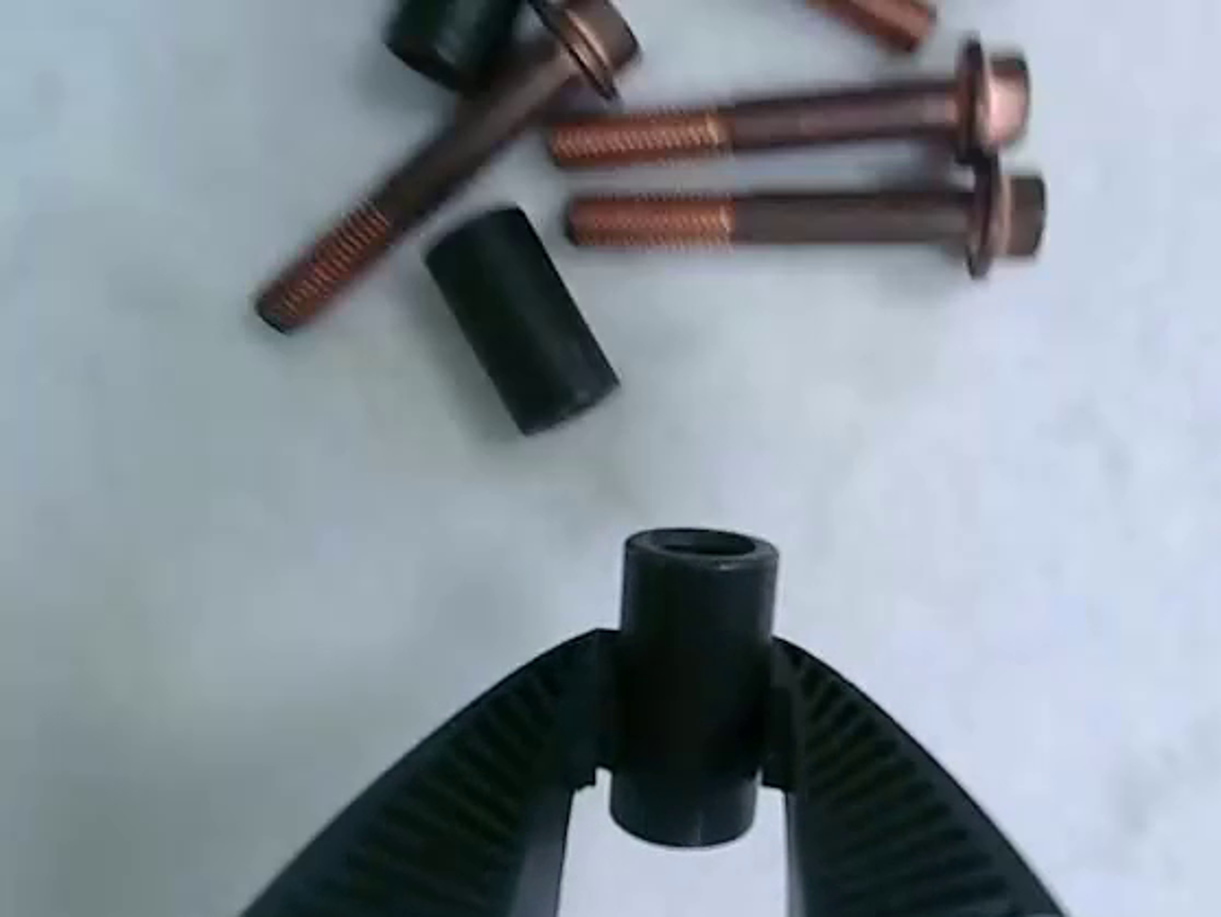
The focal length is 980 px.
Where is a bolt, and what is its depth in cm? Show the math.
Location: (974, 110)
Edges: (549, 139), (1030, 91)
Size in the image = √((1030 − 549)² + (139 − 91)²) = 483 px
Actual size ≈ 7.5 cm
Distance from the camera = focal length × actual size ÷ size in the image = 980 × 7.5 ÷ 483 = 15.2 cm
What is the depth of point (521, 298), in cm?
15.2
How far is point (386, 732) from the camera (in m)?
0.172
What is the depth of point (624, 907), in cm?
17.3
